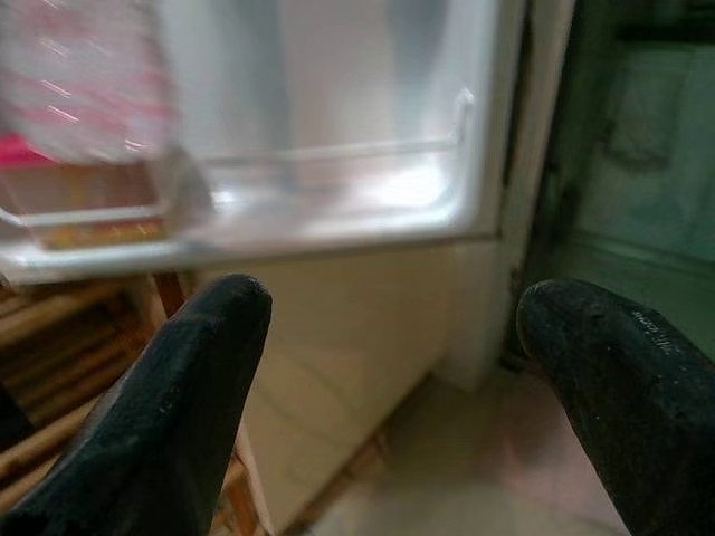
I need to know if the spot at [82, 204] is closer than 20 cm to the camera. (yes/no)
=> No
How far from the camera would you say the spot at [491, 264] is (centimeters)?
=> 84 cm
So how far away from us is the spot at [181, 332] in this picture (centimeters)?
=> 7 cm
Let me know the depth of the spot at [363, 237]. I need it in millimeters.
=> 293 mm
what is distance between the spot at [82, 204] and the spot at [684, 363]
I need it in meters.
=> 0.31 m
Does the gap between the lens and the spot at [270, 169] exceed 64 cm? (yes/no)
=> No
